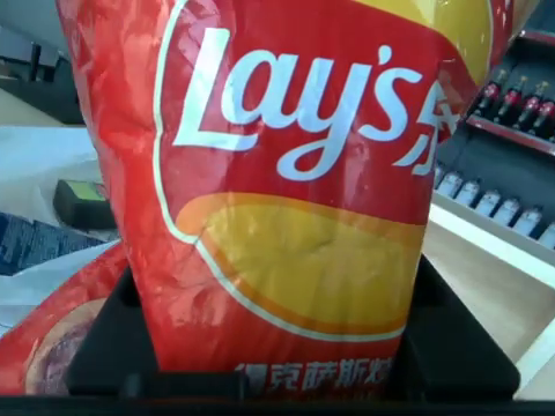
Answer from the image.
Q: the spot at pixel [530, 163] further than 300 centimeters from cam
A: No
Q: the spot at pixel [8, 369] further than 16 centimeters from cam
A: No
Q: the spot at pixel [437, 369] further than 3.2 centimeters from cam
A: Yes
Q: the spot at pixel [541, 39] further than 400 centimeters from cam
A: No
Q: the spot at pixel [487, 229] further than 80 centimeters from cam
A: No
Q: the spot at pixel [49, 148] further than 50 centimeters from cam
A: No
